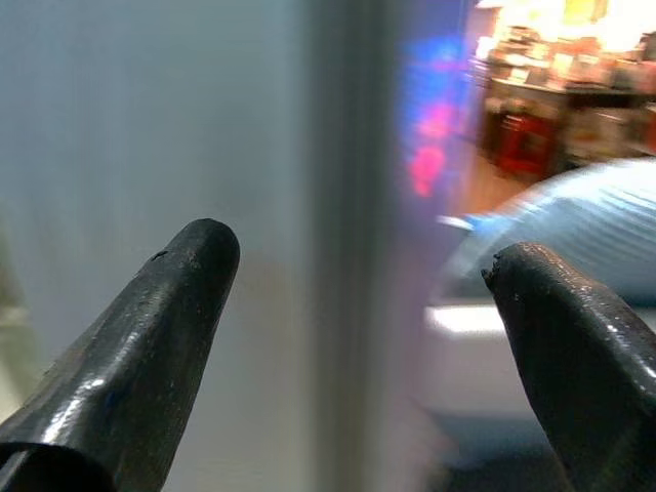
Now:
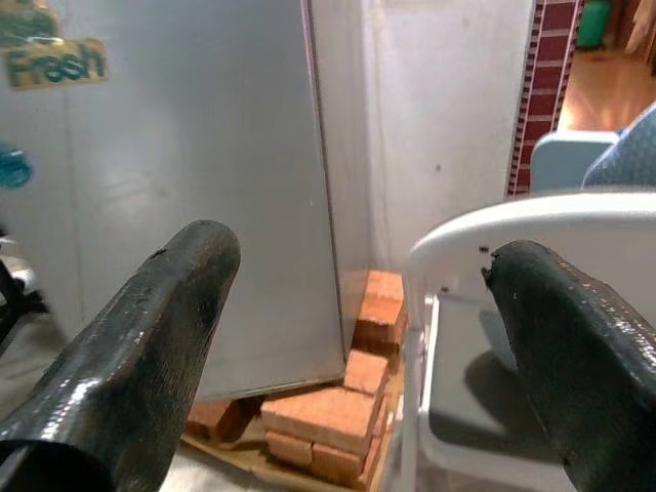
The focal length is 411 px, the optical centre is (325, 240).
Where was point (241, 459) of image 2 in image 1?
out of view
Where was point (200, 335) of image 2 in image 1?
on the gripper
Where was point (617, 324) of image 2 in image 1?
on the gripper
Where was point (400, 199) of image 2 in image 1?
hidden
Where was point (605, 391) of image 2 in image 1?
on the gripper
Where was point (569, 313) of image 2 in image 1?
on the gripper
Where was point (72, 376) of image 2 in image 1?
on the gripper
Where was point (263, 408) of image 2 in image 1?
out of view
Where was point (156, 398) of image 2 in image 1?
on the gripper
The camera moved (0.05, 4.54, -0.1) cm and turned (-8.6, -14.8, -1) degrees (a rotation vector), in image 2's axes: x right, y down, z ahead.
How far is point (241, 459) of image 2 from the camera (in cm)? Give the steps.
Match in image 1: out of view, so can't triangulate
Estimated depth ≈ 88.7 cm
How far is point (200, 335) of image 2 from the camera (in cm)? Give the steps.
Match in image 1: it moves with the camera, so can't triangulate
Estimated depth ≈ 7.9 cm
